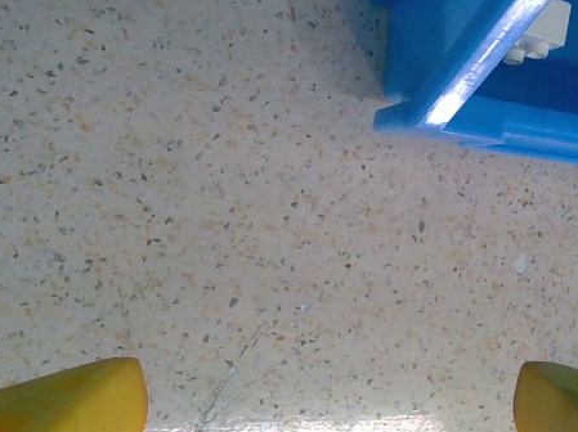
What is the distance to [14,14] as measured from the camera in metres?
0.186

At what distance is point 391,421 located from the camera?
242 mm

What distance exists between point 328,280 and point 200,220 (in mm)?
64

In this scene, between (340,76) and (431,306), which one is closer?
(340,76)

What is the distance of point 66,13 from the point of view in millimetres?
191

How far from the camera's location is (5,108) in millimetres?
189

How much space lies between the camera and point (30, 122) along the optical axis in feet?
0.627

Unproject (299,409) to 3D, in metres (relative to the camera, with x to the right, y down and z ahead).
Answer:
(0.005, 0.088, 0.229)

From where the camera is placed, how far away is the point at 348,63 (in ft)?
0.725

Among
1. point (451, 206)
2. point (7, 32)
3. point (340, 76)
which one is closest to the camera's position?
point (7, 32)

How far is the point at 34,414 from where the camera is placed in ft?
0.235

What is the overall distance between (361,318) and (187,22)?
5.88 inches

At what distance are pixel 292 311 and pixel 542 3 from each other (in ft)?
0.504

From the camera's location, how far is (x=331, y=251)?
227 mm

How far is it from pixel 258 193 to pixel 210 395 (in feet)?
0.291

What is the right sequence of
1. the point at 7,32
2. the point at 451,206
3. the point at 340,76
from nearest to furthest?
the point at 7,32 → the point at 340,76 → the point at 451,206

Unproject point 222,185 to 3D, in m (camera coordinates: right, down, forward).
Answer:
(-0.028, -0.013, 0.211)

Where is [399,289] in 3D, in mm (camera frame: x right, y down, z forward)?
(53, 35, 237)

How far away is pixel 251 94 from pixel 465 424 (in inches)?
7.71

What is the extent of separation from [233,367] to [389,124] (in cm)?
12.2

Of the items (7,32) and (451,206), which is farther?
(451,206)

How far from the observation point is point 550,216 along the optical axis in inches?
10.13

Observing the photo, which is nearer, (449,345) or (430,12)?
(430,12)
